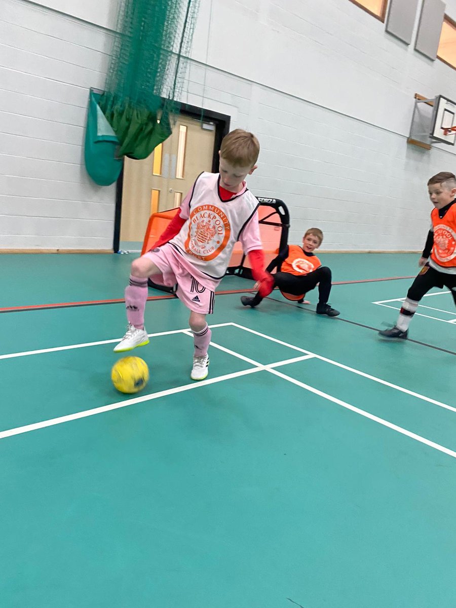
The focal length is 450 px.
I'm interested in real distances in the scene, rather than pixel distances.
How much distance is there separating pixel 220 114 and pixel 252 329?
494 centimetres

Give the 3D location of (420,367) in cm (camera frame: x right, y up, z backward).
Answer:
(139, -46, -323)

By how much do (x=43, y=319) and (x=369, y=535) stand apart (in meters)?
2.65

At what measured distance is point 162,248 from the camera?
2.58 metres

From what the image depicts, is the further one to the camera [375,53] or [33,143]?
[375,53]

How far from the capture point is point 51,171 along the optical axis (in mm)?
5742

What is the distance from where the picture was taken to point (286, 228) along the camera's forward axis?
529 cm

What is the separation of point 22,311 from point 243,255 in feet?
10.2

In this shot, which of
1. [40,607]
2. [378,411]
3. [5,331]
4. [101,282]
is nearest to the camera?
[40,607]

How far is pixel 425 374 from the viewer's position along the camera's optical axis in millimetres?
3098

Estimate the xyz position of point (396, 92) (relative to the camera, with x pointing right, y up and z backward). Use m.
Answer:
(3.96, 4.98, -10.54)

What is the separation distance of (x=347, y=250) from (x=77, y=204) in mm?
6635

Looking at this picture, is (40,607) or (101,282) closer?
(40,607)

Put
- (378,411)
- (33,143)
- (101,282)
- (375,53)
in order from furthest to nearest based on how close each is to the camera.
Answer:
(375,53)
(33,143)
(101,282)
(378,411)

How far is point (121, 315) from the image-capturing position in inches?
141

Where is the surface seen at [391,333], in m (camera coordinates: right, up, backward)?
(1.40, -0.25, -3.83)

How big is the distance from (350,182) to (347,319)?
661cm

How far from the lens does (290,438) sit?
2.04 metres

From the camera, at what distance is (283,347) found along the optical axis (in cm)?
332

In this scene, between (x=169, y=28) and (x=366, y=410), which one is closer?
(x=366, y=410)

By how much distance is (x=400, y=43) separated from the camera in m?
10.2

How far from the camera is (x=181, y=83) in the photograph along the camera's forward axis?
588 centimetres

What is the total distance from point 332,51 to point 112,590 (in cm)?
972
